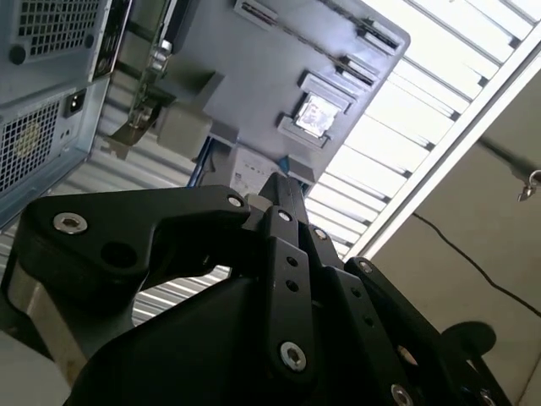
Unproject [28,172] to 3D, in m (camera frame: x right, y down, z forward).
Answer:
(-0.207, -0.026, 0.284)

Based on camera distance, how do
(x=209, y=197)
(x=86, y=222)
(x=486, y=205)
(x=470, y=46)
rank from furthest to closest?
1. (x=486, y=205)
2. (x=470, y=46)
3. (x=209, y=197)
4. (x=86, y=222)

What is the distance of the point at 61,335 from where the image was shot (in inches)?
2.50

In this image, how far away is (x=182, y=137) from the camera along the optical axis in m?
0.22

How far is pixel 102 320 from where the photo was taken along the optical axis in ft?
0.22

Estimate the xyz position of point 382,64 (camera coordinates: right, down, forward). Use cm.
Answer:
(10.8, -13.2, 31.9)

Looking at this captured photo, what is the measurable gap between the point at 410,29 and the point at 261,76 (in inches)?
5.77

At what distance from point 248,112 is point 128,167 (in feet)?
0.52

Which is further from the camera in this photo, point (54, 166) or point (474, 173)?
point (474, 173)

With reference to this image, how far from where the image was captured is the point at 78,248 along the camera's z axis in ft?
0.21

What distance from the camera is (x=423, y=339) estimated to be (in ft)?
0.30

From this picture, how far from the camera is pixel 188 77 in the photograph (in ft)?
1.08

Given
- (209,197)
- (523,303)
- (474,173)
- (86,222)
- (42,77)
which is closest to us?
(86,222)

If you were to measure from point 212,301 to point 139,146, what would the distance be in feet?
1.11

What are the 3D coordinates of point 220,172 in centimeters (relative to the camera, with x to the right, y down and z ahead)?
(-4.4, -2.7, 29.6)

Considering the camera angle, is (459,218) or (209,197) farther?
(459,218)

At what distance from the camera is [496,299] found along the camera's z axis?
5.385 ft

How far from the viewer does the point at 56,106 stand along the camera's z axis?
282 mm

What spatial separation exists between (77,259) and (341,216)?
38.2 cm

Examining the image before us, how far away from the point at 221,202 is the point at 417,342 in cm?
7.0

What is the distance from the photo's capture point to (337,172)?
1.283ft

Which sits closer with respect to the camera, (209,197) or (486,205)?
(209,197)

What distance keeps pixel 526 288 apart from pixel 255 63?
1872 millimetres
